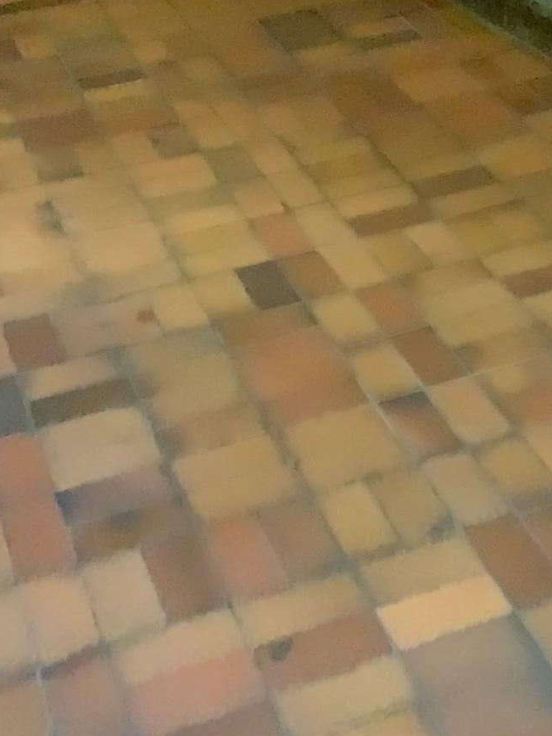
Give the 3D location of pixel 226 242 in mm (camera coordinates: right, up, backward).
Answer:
(-111, 285, -3110)

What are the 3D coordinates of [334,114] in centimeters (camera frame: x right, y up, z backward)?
(16, 67, -363)

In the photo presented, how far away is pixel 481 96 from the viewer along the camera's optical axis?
3.64 metres

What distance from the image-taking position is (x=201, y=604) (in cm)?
215

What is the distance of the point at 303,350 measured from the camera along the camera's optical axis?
8.91ft

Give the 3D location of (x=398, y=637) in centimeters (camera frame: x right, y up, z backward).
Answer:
(19, -41, -205)

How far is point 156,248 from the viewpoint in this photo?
122 inches

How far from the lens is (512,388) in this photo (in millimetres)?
2538

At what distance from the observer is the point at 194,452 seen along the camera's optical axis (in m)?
2.48

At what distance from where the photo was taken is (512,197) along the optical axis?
3.15 meters

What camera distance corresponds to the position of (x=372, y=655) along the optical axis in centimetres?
202

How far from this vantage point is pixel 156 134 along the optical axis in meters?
3.62
